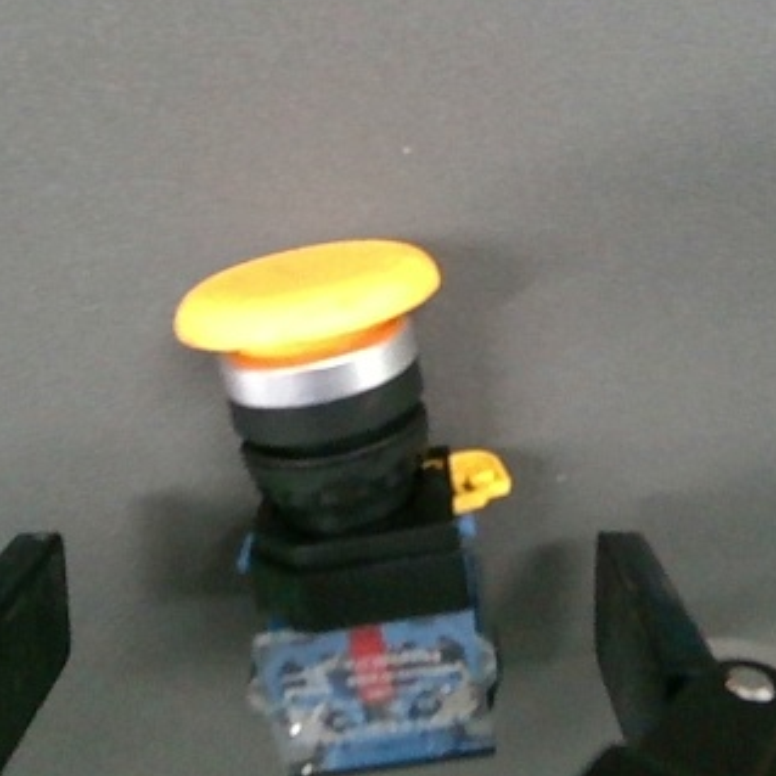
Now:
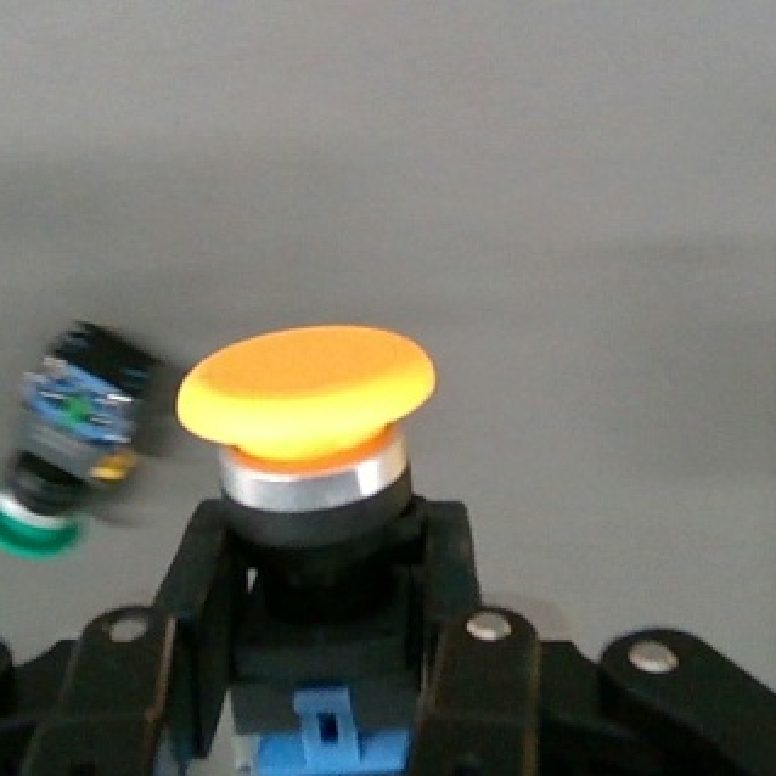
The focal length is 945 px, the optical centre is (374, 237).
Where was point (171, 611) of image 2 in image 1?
on the gripper
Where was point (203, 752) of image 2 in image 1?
on the gripper
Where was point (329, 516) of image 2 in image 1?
moved
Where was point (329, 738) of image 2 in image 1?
moved
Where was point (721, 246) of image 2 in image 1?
out of view
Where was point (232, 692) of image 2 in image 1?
on the gripper
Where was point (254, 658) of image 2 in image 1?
on the gripper
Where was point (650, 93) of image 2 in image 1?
out of view
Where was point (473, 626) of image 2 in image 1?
on the gripper
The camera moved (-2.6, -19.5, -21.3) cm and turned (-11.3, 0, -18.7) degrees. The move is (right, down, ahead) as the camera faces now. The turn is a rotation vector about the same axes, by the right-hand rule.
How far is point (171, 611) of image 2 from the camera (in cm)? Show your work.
Same point in image 1: it moves with the camera, so can't triangulate
Depth by eye ≈ 12.3 cm
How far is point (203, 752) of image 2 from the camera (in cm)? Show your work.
Same point in image 1: it moves with the camera, so can't triangulate
Depth by eye ≈ 12.8 cm
